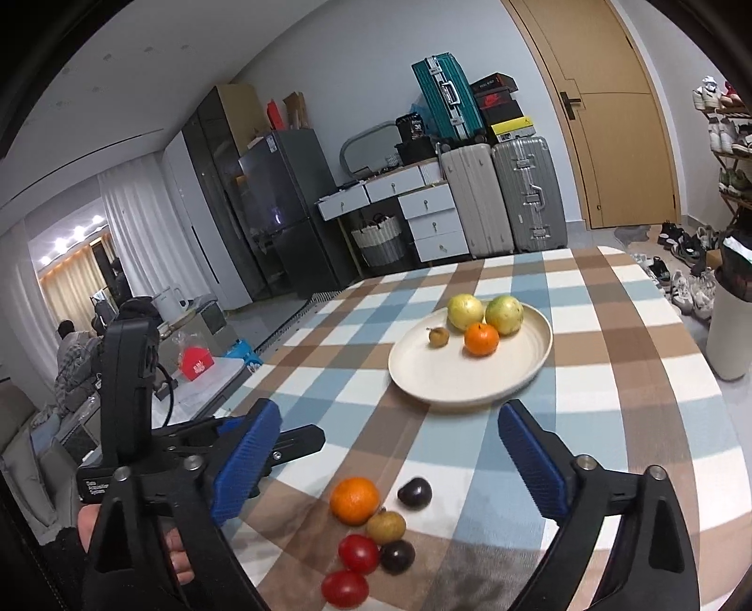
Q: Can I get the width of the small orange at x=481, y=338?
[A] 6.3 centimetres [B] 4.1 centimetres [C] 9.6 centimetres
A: B
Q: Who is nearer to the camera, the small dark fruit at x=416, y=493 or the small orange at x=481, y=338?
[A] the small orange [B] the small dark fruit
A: B
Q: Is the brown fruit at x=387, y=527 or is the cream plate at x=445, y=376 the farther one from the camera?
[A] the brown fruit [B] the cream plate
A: B
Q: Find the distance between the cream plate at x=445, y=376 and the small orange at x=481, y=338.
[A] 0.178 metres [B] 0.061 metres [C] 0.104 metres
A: B
